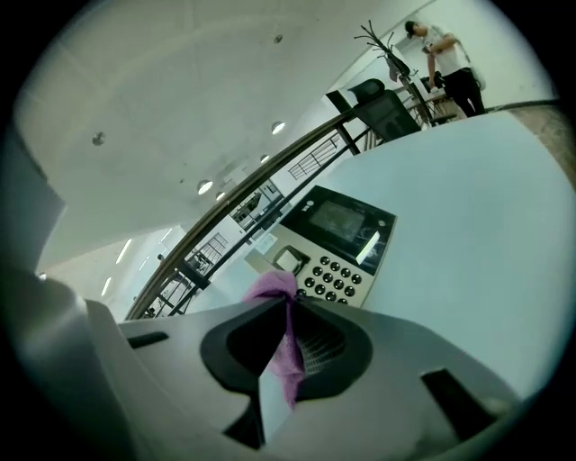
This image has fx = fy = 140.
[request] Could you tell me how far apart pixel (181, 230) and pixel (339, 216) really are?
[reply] 5.80 m.
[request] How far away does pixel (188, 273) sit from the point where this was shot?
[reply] 0.65 m.
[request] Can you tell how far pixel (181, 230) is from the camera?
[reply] 4.30 m.
